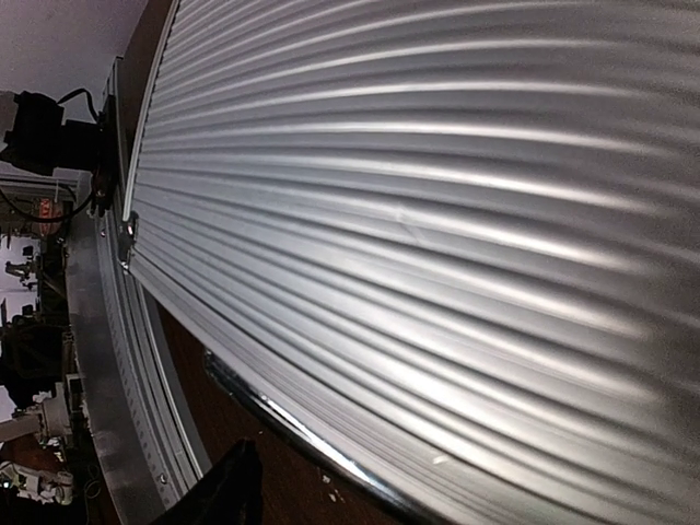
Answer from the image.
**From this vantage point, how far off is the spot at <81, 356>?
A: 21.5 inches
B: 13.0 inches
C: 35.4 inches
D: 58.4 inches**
A

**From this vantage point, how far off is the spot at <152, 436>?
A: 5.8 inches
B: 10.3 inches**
B

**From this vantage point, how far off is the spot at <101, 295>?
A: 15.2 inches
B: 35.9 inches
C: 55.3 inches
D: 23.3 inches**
A

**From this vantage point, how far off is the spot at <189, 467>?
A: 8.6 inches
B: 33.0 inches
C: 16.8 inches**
A

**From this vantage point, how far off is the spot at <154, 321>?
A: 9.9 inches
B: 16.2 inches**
A

